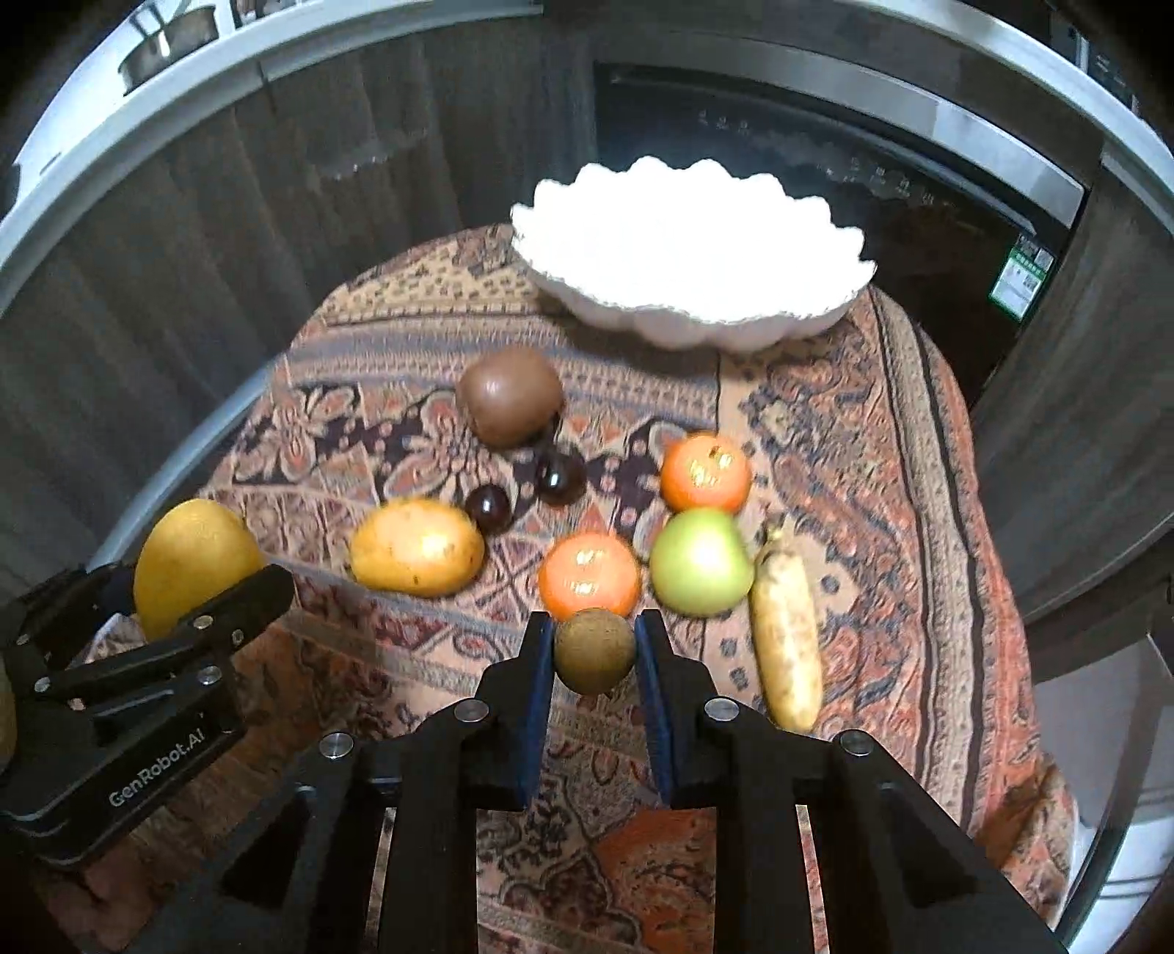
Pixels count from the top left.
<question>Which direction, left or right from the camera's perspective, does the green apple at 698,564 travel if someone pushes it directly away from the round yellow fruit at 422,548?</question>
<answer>right</answer>
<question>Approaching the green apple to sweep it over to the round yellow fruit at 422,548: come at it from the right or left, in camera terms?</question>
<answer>right</answer>
